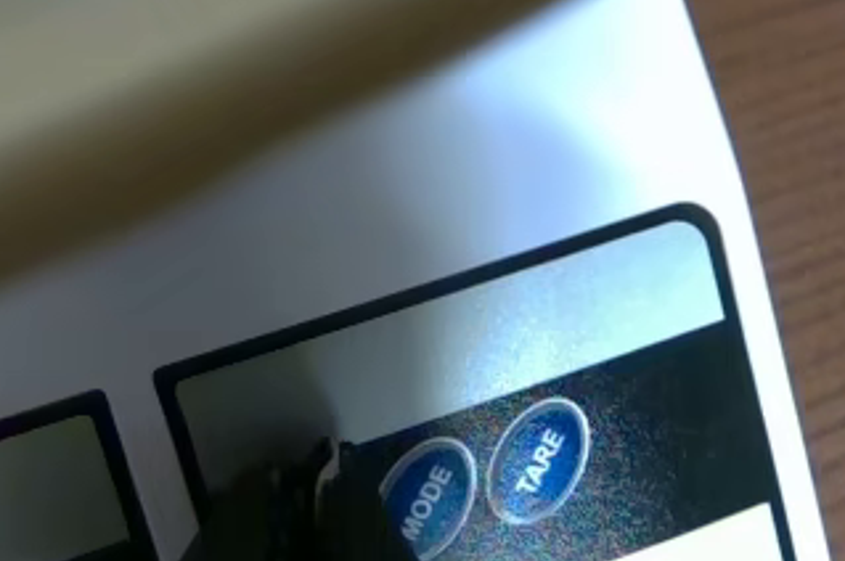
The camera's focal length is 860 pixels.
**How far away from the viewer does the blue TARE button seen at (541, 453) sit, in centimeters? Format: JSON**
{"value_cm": 10.0}

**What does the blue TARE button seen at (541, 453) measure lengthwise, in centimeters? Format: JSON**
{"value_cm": 1.6}

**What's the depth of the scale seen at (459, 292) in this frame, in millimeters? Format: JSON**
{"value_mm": 98}

